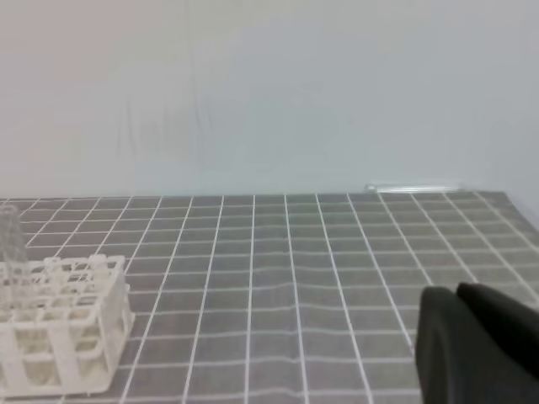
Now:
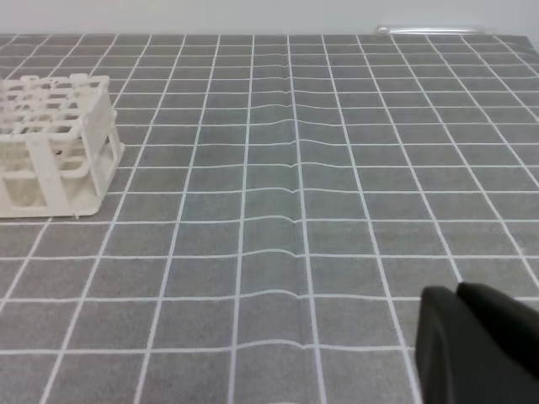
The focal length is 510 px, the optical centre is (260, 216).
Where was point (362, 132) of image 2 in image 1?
[357, 295]
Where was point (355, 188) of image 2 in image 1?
[354, 357]
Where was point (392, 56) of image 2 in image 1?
[381, 216]
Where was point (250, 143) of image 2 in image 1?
[253, 308]
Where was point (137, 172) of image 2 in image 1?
[146, 344]
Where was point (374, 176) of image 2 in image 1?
[371, 344]
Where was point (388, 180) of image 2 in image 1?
[384, 347]
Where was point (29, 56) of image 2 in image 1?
[48, 221]
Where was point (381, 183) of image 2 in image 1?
[377, 350]
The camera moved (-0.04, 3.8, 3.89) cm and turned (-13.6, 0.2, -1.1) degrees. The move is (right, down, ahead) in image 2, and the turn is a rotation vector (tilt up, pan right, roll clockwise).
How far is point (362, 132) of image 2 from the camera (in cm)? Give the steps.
In image 1: (357, 295)
Lens distortion: small
Corrected for the turn = (357, 295) rotated by (13.6, -0.2, 1.1) degrees = (354, 175)
Parallax in y = 175 - 132 = 43 px
Pixels from centre = 175 - 216 = -41 px
Depth = (focal length * move down - pixels from centre * move ahead) / parallax = (510 * 3.8 - (-41) * 3.89) / 43 = (1938 - (-159.49)) / 43 = 2097.49 / 43 = 48.8 cm
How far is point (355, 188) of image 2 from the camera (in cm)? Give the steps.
In image 1: (354, 357)
Lens distortion: small
Corrected for the turn = (354, 357) rotated by (13.6, -0.2, 1.1) degrees = (347, 234)
Parallax in y = 234 - 188 = 46 px
Pixels from centre = 234 - 216 = 18 px
Depth = (focal length * move down - pixels from centre * move ahead) / parallax = (510 * 3.8 - 18 * 3.89) / 46 = (1938 - 70.02) / 46 = 1867.98 / 46 = 40.6 cm
